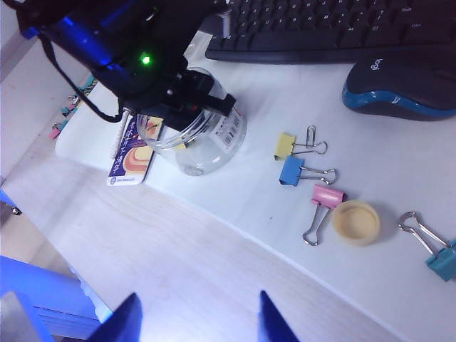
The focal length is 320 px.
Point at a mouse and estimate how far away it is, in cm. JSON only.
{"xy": [409, 85], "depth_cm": 24.7}
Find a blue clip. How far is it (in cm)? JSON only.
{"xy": [293, 167], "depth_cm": 29.3}
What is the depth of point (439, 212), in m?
0.224
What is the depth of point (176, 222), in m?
0.426
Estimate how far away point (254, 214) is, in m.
0.300
